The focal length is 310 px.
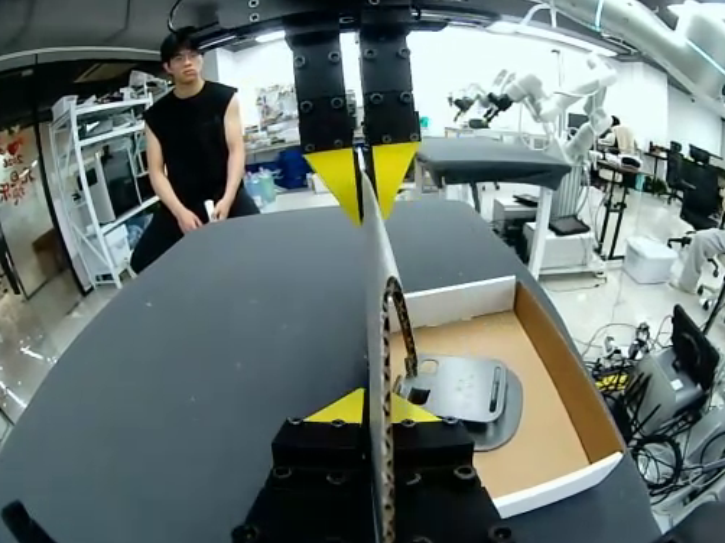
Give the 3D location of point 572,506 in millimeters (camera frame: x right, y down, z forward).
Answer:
(129, 145, 112)

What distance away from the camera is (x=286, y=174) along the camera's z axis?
4.37 metres

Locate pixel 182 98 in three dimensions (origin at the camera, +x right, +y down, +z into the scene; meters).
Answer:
(-0.783, -0.750, 0.998)

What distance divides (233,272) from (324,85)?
389mm

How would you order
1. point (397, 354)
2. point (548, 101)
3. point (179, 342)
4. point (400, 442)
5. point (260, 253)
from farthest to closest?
point (548, 101)
point (260, 253)
point (179, 342)
point (397, 354)
point (400, 442)

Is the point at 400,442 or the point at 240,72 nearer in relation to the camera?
the point at 400,442

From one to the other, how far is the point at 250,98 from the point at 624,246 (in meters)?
5.40

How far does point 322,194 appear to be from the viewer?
403.3cm

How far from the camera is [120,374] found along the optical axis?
0.842ft

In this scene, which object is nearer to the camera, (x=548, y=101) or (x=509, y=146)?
(x=548, y=101)

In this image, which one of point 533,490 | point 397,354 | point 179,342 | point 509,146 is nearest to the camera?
point 533,490

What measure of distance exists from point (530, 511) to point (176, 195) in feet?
4.83

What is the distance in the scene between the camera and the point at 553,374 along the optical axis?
0.20 m

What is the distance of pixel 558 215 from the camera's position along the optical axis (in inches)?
63.53

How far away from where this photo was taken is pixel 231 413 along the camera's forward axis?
216 mm

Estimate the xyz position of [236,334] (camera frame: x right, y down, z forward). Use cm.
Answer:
(-13.9, 6.8, 31.0)

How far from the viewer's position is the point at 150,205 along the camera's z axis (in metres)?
2.77

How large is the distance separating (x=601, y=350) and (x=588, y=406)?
4.607 feet

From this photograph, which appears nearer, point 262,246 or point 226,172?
point 262,246

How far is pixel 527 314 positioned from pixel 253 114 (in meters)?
5.30

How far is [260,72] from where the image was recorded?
404.8 centimetres

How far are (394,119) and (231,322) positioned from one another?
293 millimetres

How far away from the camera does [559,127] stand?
1516mm
